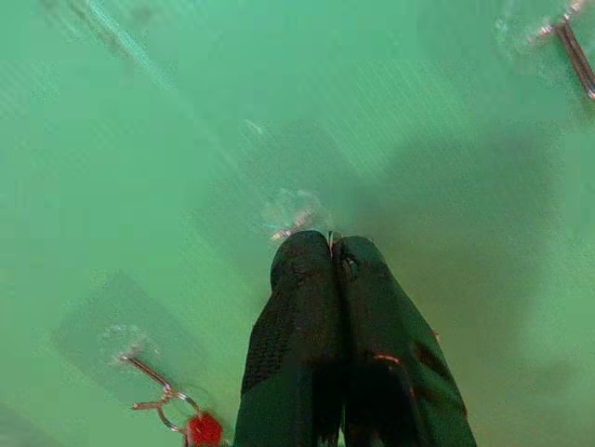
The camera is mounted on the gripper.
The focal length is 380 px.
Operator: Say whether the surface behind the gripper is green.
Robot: Yes, it's green.
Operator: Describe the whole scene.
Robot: A dark gripper with its two fingers close together reaches toward a green surface. Metal hooks with clear plastic around their bases are fixed to the surface at the lower left and upper right, and the lower-left one holds a ring with something red attached. Another clear, shiny piece shows just beyond the fingertips.
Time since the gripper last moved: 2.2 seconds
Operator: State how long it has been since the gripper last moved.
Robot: It has been 2.2 seconds since the gripper last moved.
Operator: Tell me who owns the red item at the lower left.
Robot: Can't tell from the photo.
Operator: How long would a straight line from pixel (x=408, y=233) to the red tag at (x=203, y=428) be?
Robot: Approx. 12.0cm.
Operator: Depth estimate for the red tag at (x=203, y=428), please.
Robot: Approx. 16.0cm.
